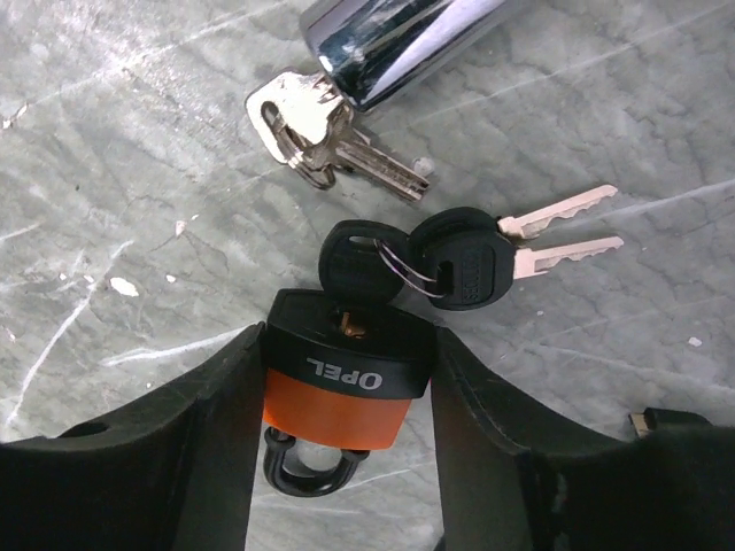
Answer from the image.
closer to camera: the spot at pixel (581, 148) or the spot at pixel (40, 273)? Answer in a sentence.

Of the spot at pixel (581, 148) and the spot at pixel (40, 273), the one in front from the camera's view is the spot at pixel (581, 148).

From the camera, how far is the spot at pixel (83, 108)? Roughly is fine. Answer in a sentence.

From the lens, the spot at pixel (83, 108) is about 12 centimetres away.

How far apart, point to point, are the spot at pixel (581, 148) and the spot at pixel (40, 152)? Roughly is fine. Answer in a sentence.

The direct distance between the spot at pixel (581, 148) and the spot at pixel (40, 152) works out to 14 centimetres.

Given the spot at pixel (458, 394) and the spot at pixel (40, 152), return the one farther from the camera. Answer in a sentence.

Between the spot at pixel (458, 394) and the spot at pixel (40, 152), the greater distance from the camera belongs to the spot at pixel (40, 152).

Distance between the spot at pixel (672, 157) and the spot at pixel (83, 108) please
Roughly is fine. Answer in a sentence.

The distance from the spot at pixel (672, 157) to the spot at pixel (83, 108) is 15 centimetres.

